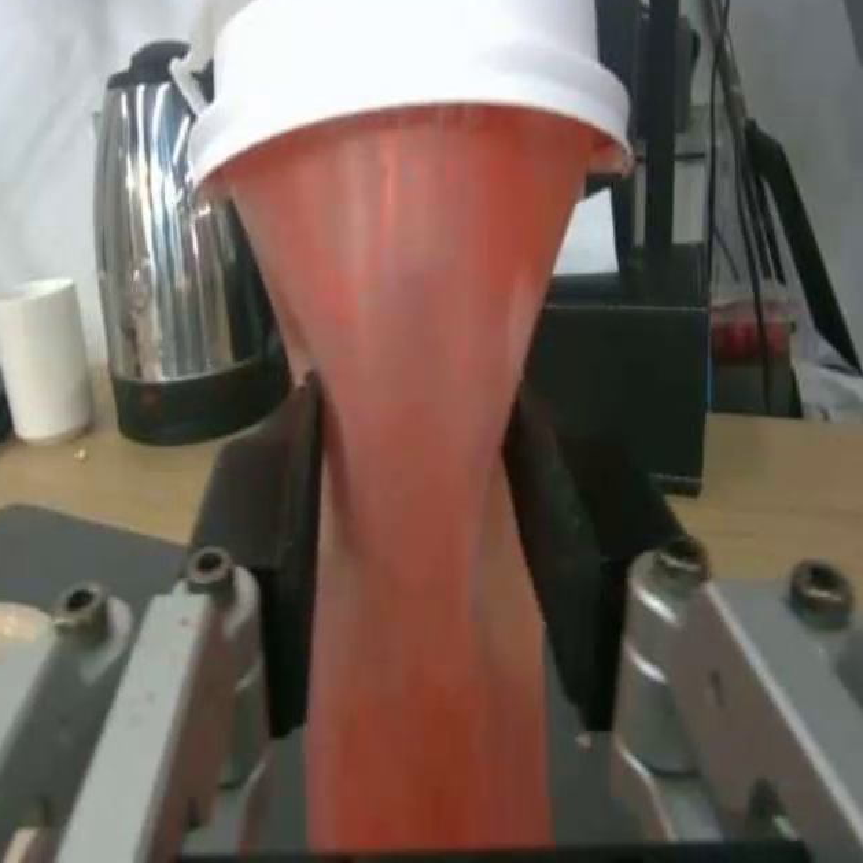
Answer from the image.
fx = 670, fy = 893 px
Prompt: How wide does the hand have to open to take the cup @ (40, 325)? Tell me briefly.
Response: About 6.8 centimeters, judging by the image.

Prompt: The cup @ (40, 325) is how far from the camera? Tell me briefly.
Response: That's 54.8 centimeters.

